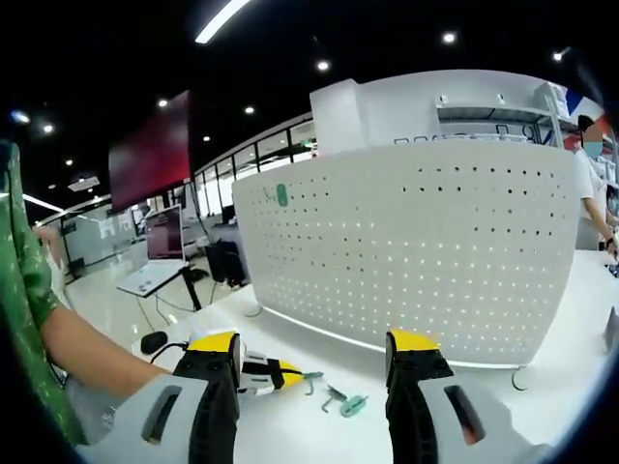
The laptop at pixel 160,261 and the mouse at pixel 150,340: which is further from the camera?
Depth comparison of the laptop at pixel 160,261 and the mouse at pixel 150,340: the farther is the laptop.
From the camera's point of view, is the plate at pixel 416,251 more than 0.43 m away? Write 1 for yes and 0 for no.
0
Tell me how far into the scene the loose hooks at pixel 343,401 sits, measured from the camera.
The camera sees the loose hooks at pixel 343,401 at a depth of 0.252 m.
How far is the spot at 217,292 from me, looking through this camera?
The scene depth at the spot at 217,292 is 2.424 m.
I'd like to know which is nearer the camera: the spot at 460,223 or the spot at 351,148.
From the camera's viewpoint, the closer of the spot at 460,223 and the spot at 351,148 is the spot at 460,223.
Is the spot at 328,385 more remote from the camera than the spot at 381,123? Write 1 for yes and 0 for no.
0
